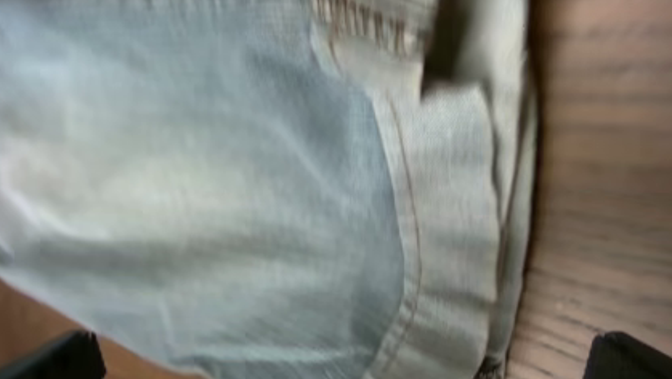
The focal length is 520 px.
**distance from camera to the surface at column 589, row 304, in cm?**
15.9 cm

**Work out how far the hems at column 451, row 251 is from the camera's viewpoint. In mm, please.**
171 mm

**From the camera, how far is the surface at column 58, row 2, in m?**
0.222 m

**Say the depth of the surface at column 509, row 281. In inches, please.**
6.7 in

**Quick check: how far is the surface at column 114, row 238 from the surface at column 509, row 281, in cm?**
19.6 cm

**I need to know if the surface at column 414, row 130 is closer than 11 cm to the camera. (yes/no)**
no

